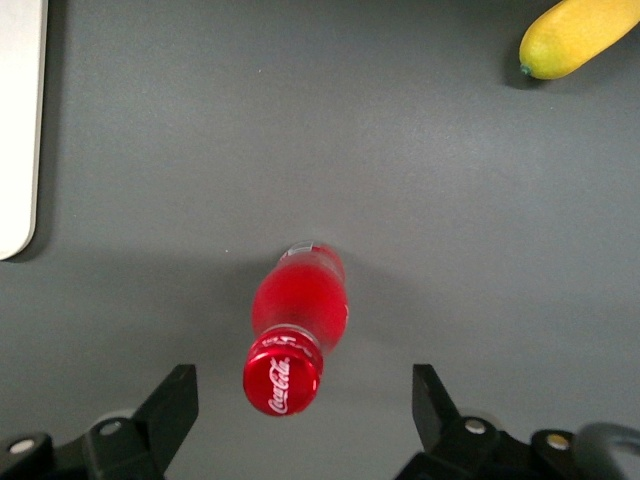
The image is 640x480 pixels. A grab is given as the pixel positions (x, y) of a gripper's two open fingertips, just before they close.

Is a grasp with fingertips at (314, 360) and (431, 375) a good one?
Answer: No

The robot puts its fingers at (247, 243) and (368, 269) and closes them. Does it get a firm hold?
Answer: No

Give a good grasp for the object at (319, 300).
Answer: [[232, 318], [350, 344]]

